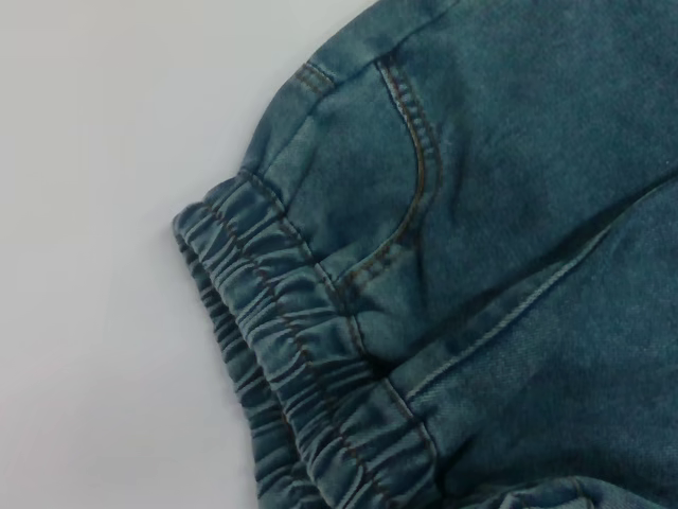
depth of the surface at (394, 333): 245 mm
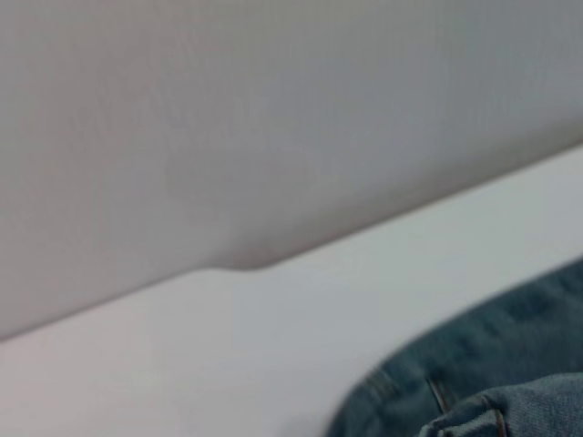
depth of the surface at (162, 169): 362 mm
